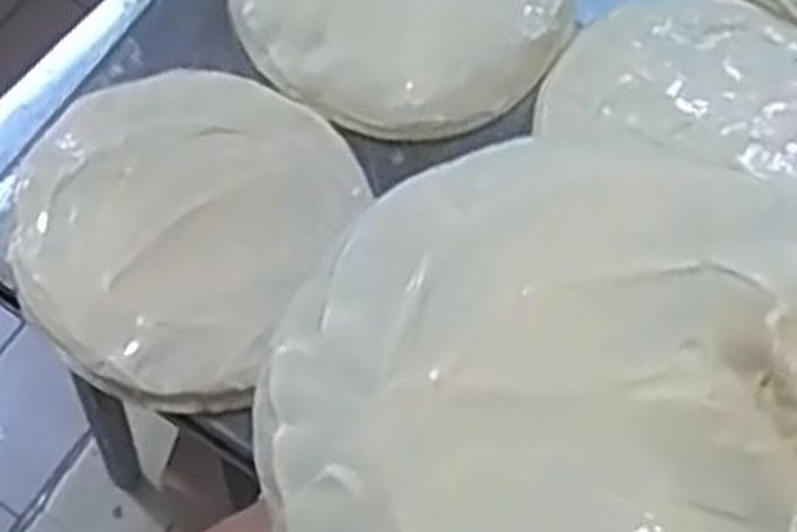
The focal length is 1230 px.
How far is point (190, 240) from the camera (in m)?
0.67
